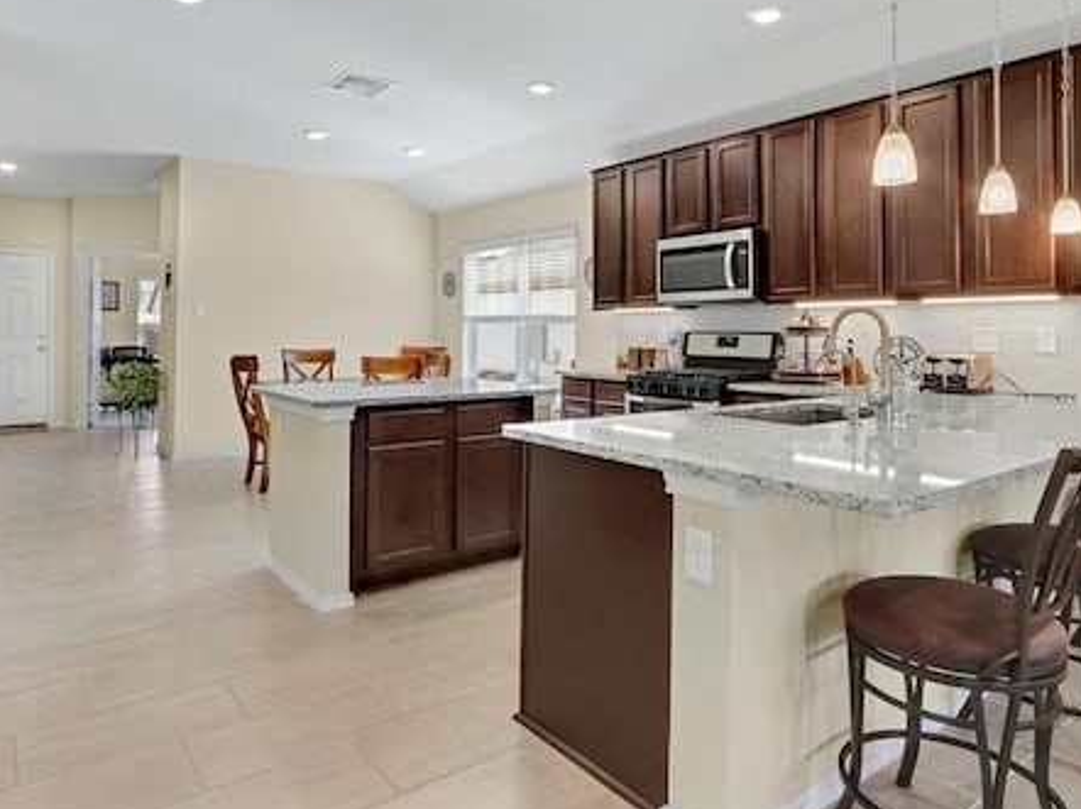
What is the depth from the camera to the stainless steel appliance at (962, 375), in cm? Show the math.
Opposite edges: (920, 373), (994, 373)
True size parallel to the image plane ~ 36.8 cm
Size in pixels = 994 - 920 = 74 px
Focal length ~ 750 px
Distance = focal length * true size / size in pixels = 750 * 36.8 / 74 = 373.0 cm
